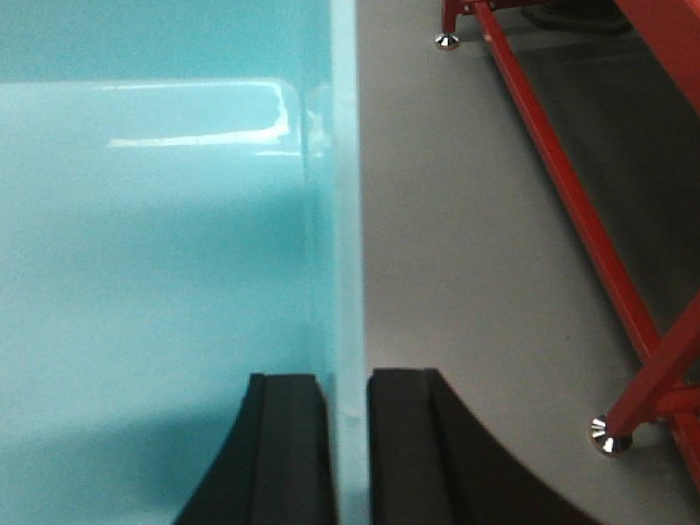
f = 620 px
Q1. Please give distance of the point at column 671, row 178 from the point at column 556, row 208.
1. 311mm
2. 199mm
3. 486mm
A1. 1

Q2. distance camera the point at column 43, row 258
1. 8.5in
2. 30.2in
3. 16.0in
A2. 1

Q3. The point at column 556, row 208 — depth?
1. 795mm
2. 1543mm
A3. 2

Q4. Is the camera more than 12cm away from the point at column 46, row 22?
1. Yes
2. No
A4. 1

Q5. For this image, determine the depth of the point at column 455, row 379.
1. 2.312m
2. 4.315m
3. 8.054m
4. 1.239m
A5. 4

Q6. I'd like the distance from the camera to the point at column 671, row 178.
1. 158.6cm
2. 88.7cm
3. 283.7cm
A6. 1

